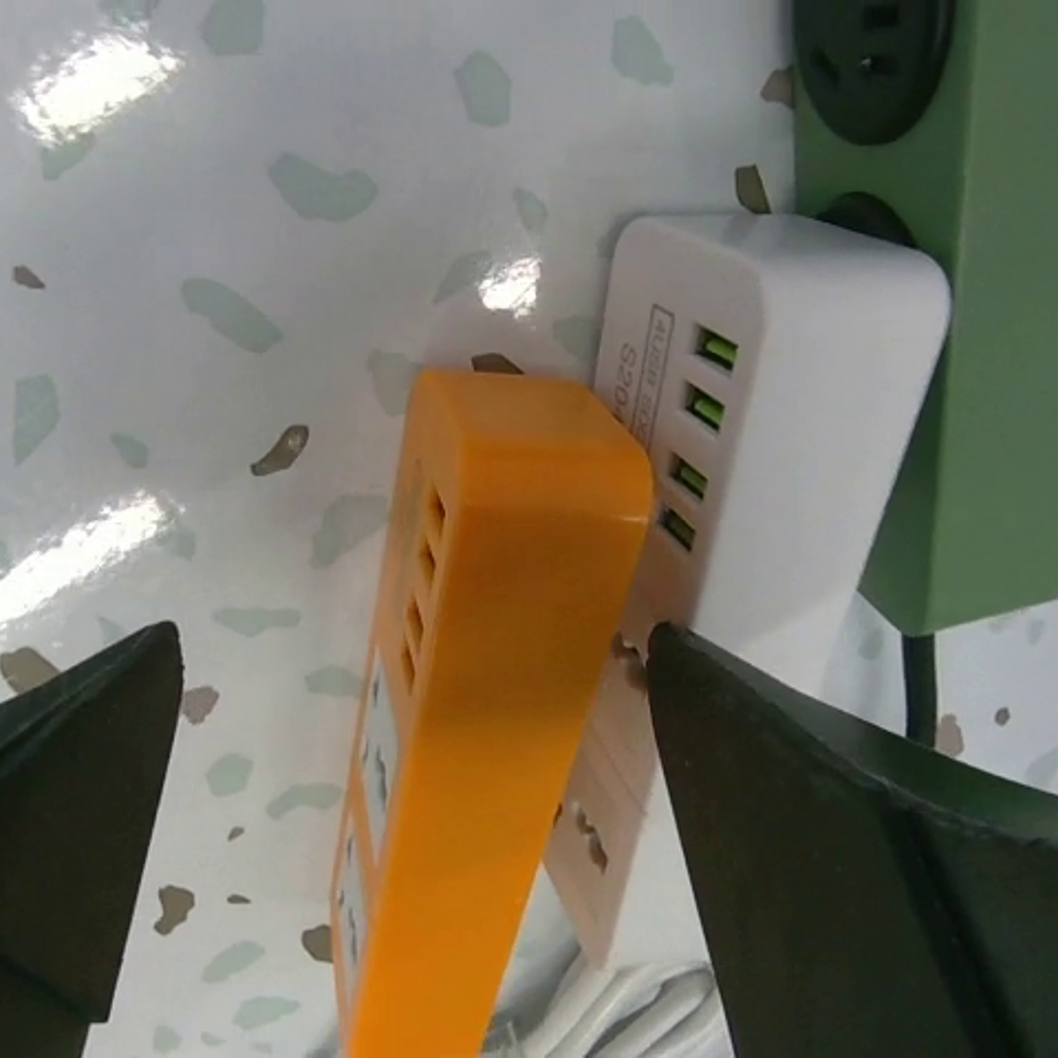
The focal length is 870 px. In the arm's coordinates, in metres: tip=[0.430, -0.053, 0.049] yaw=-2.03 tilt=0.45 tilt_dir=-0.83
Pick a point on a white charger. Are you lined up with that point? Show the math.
White charger: at (779, 419)
Spot straight below the gripper: (412, 646)
Error right in the image ≈ 0.053 m
Error up in the image ≈ 0.043 m
Image right, in the arm's axes = (cos(yaw), sin(yaw)) = (cos(-2.03), sin(-2.03)) = (-0.443, -0.896)
Image up, in the arm's axes = (-sin(yaw), cos(yaw)) = (0.896, -0.443)
Move = error right × image right + error up × image up = 0.053 × (-0.443, -0.896) + 0.043 × (0.896, -0.443) = (0.015, -0.067) m
New position = tip + move = (0.430, -0.053) + (0.015, -0.067) = (0.445, -0.120) m
Length of the move = √(0.015² + (-0.067)²) = 0.069 m
Lined up (within 0.02 m)? 0.069 ≥ 0.02, so no
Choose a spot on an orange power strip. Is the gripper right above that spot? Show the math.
Orange power strip: at (492, 706)
Spot straight below the gripper: (412, 646)
Error right in the image ≈ 0.012 m
Error up in the image ≈ -0.007 m
Image right, in the arm's axes = (cos(yaw), sin(yaw)) = (cos(-2.03), sin(-2.03)) = (-0.443, -0.896)
Image up, in the arm's axes = (-sin(yaw), cos(yaw)) = (0.896, -0.443)
Move = error right × image right + error up × image up = 0.012 × (-0.443, -0.896) + (-0.007) × (0.896, -0.443) = (-0.012, -0.008) m
New position = tip + move = (0.430, -0.053) + (-0.012, -0.008) = (0.418, -0.061) m
Length of the move = √((-0.012)² + (-0.008)²) = 0.014 m
Lined up (within 0.02 m)? 0.014 < 0.02, so yes
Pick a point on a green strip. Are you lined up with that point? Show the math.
Green strip: at (990, 309)
Spot straight below the gripper: (412, 646)
Error right in the image ≈ 0.089 m
Error up in the image ≈ 0.056 m
Image right, in the arm's axes = (cos(yaw), sin(yaw)) = (cos(-2.03), sin(-2.03)) = (-0.443, -0.896)
Image up, in the arm's axes = (-sin(yaw), cos(yaw)) = (0.896, -0.443)
Move = error right × image right + error up × image up = 0.089 × (-0.443, -0.896) + 0.056 × (0.896, -0.443) = (0.011, -0.105) m
New position = tip + move = (0.430, -0.053) + (0.011, -0.105) = (0.441, -0.158) m
Length of the move = √(0.011² + (-0.105)²) = 0.106 m
Lined up (within 0.02 m)? 0.106 ≥ 0.02, so no
